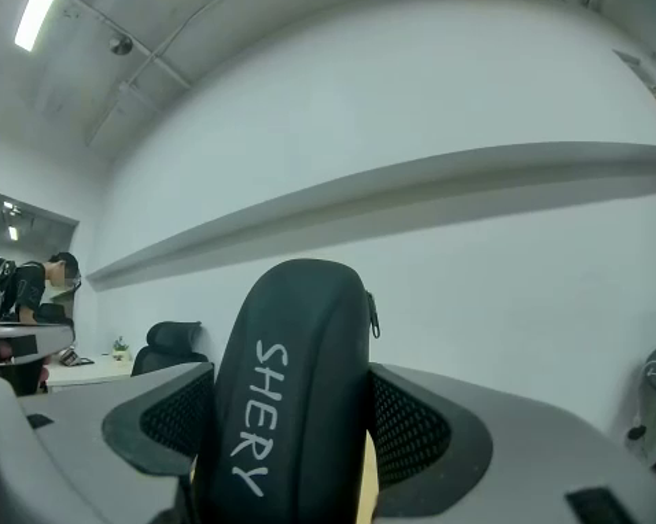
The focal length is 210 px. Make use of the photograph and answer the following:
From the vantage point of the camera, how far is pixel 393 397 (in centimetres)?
8.5

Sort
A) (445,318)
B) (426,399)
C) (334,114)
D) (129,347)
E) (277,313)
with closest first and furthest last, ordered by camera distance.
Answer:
(426,399) → (277,313) → (445,318) → (334,114) → (129,347)

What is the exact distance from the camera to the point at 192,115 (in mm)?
1071

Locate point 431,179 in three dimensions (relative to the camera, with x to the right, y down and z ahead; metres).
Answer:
(0.355, -0.275, 0.656)

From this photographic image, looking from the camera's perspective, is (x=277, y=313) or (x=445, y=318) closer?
(x=277, y=313)

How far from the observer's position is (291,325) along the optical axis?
3.58 inches

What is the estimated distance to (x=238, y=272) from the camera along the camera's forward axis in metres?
0.843

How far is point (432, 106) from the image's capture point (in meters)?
0.580

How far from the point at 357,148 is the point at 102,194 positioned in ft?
9.865

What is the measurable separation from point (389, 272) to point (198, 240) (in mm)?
899

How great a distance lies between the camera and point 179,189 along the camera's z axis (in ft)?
2.912

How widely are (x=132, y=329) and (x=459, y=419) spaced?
5.811 ft

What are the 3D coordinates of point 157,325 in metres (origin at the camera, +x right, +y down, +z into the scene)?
(-0.849, 0.330, 0.800)

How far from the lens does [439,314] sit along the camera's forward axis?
1.979 ft

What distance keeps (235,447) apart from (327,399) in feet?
0.156

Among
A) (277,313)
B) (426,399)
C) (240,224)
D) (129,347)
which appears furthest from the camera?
(129,347)

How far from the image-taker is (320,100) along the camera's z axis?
72.2 centimetres

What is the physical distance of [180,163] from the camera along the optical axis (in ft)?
3.126

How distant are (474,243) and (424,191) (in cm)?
24.0

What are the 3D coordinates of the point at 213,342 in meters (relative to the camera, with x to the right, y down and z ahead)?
(-0.505, 0.368, 0.802)

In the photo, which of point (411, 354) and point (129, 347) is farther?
point (129, 347)

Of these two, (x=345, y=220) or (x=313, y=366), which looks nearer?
(x=313, y=366)

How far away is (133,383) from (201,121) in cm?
151.4
